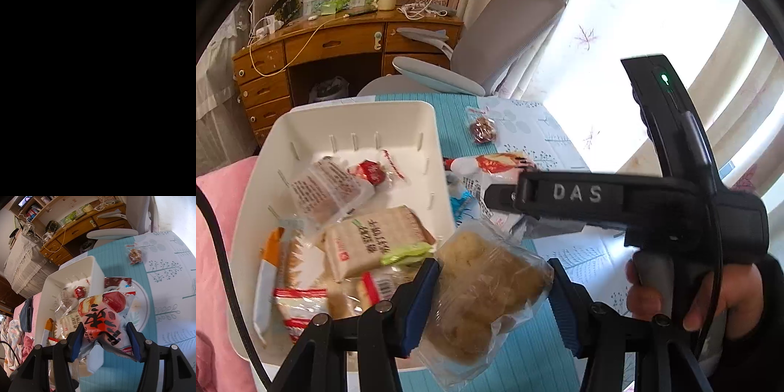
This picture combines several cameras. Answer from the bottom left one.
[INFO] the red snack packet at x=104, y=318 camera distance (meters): 0.089
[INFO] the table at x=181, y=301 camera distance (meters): 0.164
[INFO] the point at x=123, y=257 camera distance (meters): 0.307
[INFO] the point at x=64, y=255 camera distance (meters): 1.128
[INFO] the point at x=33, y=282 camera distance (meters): 1.376
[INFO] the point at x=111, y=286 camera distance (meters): 0.262
